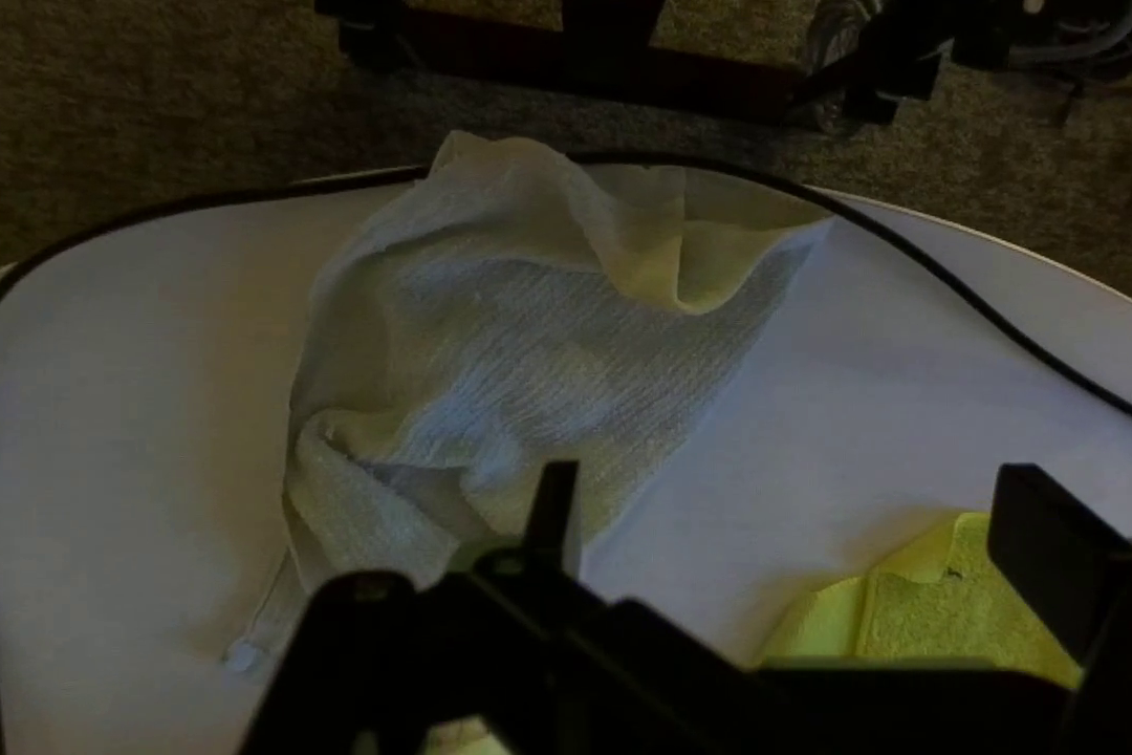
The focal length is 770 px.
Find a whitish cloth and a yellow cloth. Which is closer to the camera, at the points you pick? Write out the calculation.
Whitish cloth: at (544, 300), depth ≈ 37.7 cm
Yellow cloth: at (931, 606), depth ≈ 41.8 cm
Compare the depths: 37.7 < 41.8
Closer to the camera: whitish cloth
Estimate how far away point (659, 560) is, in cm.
40.8
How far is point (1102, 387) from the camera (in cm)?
40.5
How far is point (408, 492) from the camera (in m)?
0.39
